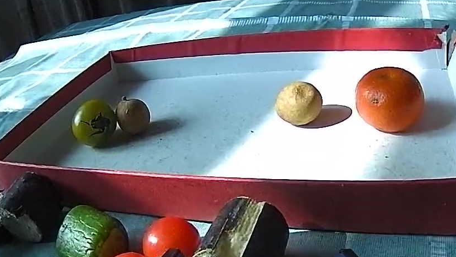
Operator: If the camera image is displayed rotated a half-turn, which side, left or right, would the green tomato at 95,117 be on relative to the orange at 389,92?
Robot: right
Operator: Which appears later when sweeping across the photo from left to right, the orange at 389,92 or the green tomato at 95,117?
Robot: the orange
